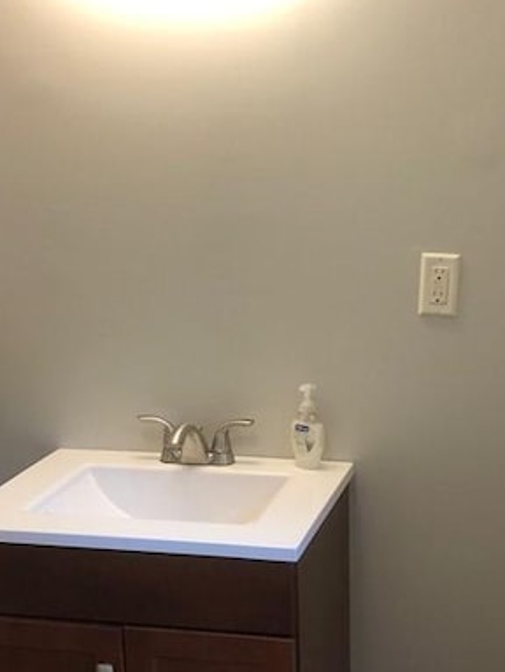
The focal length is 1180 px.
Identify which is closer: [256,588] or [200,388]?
[256,588]

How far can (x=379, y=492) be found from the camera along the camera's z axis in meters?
2.22

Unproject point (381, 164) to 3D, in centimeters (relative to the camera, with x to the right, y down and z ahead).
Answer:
(23, -30, 212)

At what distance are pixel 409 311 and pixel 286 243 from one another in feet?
0.84

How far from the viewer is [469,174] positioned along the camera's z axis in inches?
82.1

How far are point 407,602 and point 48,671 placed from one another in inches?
27.7

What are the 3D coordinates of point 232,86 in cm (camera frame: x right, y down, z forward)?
(-3, -44, 217)

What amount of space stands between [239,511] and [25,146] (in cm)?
79

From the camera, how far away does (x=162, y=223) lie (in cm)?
224

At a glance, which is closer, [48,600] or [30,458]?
[48,600]

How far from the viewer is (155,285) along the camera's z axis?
2.27m

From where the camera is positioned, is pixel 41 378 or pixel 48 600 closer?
pixel 48 600

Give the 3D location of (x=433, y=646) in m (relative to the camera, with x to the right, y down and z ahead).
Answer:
(0.35, 0.61, 2.24)

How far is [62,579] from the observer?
76.3 inches

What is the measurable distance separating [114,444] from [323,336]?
1.59 ft

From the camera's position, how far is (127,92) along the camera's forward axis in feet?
7.29

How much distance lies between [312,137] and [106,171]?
40 cm

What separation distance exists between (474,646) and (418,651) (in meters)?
0.11

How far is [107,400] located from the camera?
2.33 metres

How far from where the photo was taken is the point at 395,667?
7.45 ft

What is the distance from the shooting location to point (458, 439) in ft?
7.10
